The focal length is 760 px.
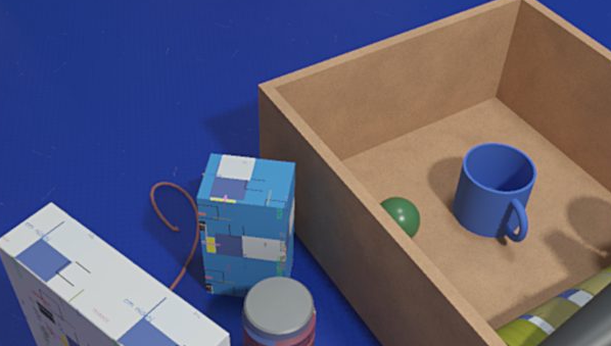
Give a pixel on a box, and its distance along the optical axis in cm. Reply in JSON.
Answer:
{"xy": [245, 221], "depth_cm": 77.4}

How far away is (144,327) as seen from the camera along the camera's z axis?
535 mm

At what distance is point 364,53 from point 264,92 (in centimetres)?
13.9

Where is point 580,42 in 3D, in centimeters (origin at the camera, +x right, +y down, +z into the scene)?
(33.9, -16.1, 95.0)

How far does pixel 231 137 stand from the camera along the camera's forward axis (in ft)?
3.472

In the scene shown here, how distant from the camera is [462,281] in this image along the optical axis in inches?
35.04

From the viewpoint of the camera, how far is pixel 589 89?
38.03 inches

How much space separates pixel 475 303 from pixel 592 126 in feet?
0.965

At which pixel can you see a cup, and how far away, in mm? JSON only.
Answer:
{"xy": [602, 337], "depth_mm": 676}

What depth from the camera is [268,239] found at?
78.8 cm

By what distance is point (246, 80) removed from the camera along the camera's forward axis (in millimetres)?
1148

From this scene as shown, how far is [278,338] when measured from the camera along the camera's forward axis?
721mm

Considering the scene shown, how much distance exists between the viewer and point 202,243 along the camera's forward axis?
0.808 m

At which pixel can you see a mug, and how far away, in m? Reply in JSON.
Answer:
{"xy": [489, 204], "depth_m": 0.899}

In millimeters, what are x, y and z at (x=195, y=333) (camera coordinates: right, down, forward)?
(-77, 113, 533)

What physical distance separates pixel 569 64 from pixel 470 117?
6.46 inches
